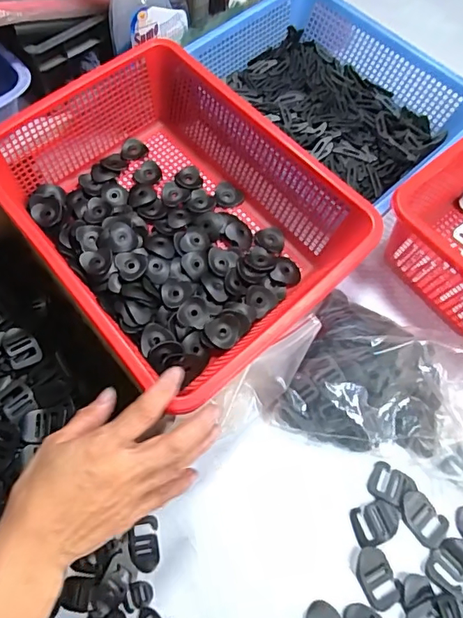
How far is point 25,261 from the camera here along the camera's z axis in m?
0.502

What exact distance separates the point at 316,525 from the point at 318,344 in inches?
6.29

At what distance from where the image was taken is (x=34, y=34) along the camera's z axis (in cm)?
48.5

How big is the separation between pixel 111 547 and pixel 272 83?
560 mm

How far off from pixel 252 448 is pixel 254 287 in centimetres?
16.0

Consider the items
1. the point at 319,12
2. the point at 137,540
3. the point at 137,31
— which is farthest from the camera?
the point at 319,12

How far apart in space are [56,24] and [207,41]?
0.185 meters

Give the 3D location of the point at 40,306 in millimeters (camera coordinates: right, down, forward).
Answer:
(-200, -4, 484)

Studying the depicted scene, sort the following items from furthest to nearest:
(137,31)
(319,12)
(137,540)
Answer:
(319,12) → (137,31) → (137,540)

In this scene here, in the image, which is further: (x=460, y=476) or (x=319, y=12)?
(x=319, y=12)

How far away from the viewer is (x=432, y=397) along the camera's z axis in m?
0.514

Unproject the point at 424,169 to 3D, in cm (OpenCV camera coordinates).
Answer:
(19.3, -14.4, 49.1)

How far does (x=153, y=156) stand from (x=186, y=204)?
0.085m

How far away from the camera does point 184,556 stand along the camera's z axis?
465 millimetres

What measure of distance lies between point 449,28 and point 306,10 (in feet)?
0.957

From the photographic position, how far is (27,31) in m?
0.477

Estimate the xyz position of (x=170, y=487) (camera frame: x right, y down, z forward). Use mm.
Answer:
(-47, 126, 374)

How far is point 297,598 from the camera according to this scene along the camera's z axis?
0.467 meters

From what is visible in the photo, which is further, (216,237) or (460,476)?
(216,237)

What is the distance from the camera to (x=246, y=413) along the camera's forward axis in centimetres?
50.0

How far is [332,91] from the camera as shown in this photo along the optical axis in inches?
24.29

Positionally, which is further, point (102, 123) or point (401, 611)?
point (102, 123)

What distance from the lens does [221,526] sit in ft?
1.566
